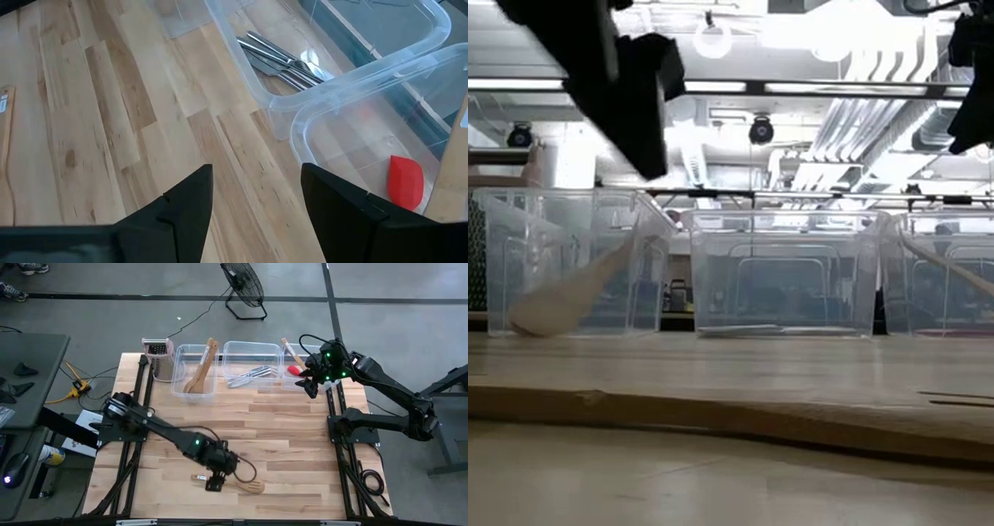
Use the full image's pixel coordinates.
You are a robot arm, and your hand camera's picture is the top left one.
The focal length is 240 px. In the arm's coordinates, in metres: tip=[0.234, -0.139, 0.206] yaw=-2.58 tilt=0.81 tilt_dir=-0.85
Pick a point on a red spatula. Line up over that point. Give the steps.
Red spatula: at (405, 181)
Where the gripper would land: (272, 216)
Offset right in the picture ≈ 0.164 m
Offset up in the picture ≈ 0.037 m
Picture right, in the arm's axes = (cos(yaw), sin(yaw)) = (cos(-2.58), sin(-2.58)) = (-0.846, -0.533)
Picture up, in the arm's axes = (-sin(yaw), cos(yaw)) = (0.533, -0.846)
Move = offset right · picture right + offset up · picture up = 0.164 · (-0.846, -0.533) + 0.037 · (0.533, -0.846) = (-0.119, -0.119) m
Goal = tip + move = (0.234, -0.139) + (-0.119, -0.119) = (0.115, -0.258) m
Length of the move = √((-0.119)² + (-0.119)²) = 0.168 m
Lined up before moving (within 0.02 m)? 0.168 ≥ 0.02, so no
